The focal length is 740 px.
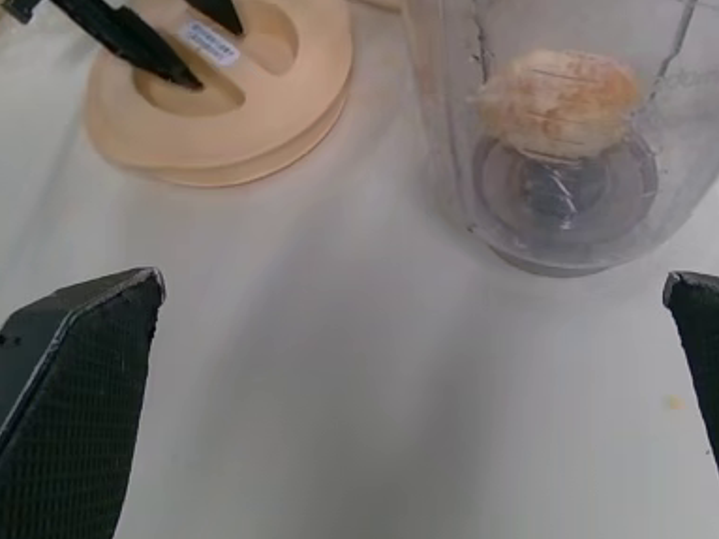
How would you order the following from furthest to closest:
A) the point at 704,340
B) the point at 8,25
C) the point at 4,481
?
the point at 8,25 → the point at 704,340 → the point at 4,481

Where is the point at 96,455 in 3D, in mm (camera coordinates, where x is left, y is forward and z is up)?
(27, 76, -19)

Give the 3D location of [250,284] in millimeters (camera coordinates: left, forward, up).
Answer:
(43, 297, -6)

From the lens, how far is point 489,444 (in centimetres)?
25.5

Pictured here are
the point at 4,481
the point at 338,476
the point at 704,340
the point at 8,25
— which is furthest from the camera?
the point at 8,25

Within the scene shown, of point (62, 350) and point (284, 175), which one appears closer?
point (62, 350)

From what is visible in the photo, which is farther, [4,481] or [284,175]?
[284,175]

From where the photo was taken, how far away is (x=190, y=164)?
317 millimetres

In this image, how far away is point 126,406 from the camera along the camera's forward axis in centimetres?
8.4

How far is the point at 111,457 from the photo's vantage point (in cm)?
7.9

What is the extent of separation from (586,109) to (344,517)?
15.1cm

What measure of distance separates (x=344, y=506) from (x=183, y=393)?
0.243ft

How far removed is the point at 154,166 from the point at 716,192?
0.235 metres

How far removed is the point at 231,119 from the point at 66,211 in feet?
0.278

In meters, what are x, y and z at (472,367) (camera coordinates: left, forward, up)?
(-0.041, 0.269, -0.035)

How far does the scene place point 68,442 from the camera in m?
0.070

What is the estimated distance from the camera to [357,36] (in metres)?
0.359

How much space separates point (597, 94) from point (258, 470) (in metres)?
0.165

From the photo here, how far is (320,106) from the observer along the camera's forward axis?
1.057 feet

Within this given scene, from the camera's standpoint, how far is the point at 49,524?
0.217 feet

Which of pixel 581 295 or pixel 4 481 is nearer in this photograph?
pixel 4 481

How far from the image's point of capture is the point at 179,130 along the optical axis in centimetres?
31.8

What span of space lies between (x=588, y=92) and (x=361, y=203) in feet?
0.439
